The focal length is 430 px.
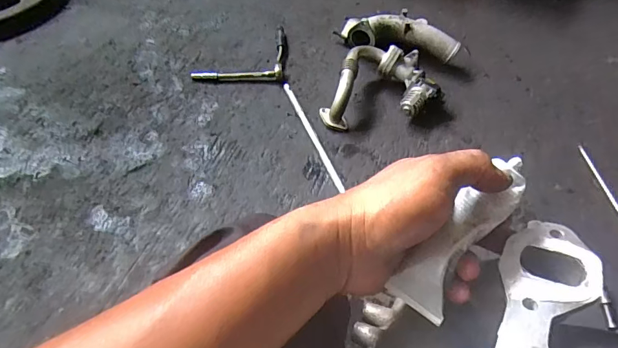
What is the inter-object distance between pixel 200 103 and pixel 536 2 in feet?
3.69

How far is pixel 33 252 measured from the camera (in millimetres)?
775

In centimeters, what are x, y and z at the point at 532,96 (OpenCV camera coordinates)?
(57.3, -20.0, 109.9)

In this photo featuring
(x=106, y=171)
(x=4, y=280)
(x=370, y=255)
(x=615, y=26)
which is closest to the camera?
(x=370, y=255)

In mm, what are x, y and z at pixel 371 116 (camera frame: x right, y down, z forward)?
(148, -136, 1015)

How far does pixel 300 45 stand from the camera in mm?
1137

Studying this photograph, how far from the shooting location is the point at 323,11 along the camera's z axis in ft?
3.93

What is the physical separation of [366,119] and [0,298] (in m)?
0.79

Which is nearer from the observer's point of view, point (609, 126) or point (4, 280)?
point (4, 280)

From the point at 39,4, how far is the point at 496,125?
1216 mm

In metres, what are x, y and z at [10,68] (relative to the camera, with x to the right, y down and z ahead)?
(-0.717, -0.254, 1.030)

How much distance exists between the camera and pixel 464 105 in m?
1.06

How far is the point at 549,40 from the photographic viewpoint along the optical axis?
1.25 meters

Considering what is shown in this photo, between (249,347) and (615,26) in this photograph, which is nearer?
(249,347)

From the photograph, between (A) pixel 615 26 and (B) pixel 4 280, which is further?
(A) pixel 615 26

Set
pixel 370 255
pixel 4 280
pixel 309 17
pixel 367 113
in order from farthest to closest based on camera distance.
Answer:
pixel 309 17, pixel 367 113, pixel 4 280, pixel 370 255

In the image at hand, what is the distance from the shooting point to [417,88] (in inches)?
39.06

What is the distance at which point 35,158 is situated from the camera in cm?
89.4

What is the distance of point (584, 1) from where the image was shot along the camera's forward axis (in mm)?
1361

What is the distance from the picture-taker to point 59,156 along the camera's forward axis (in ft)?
2.96

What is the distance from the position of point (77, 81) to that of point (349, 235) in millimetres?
996

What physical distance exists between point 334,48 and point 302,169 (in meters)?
0.40

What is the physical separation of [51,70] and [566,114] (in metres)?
1.28
